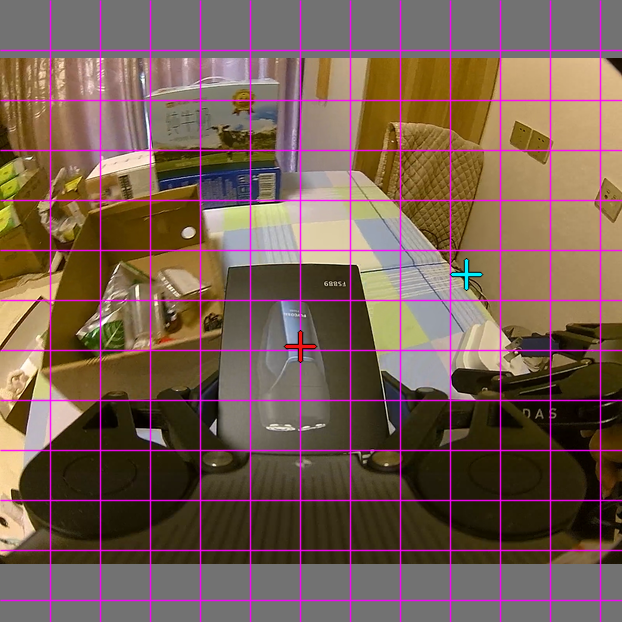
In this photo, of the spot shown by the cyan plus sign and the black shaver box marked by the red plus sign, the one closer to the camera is the black shaver box marked by the red plus sign.
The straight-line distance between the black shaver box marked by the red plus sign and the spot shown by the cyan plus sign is 113.9 centimetres.
